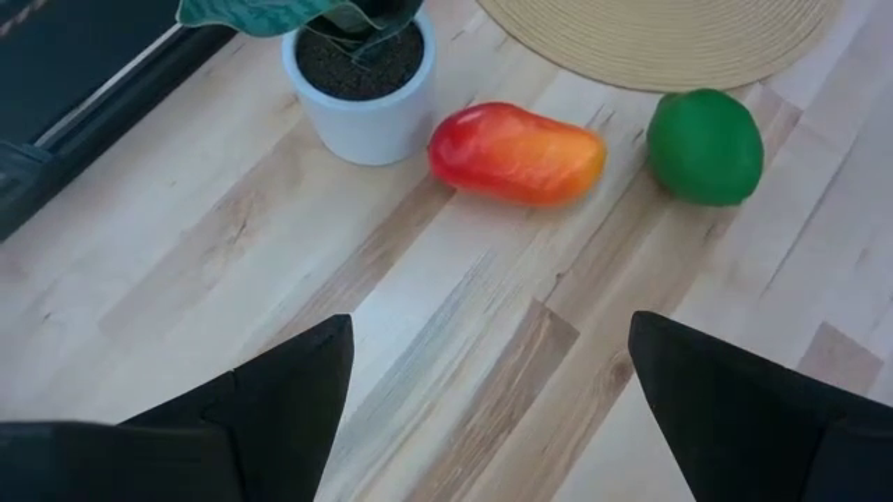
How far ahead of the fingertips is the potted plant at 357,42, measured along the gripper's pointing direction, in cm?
Approx. 18.1 cm
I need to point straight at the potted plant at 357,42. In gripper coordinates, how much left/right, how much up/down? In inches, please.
2.5 in to the left, 3.2 in up
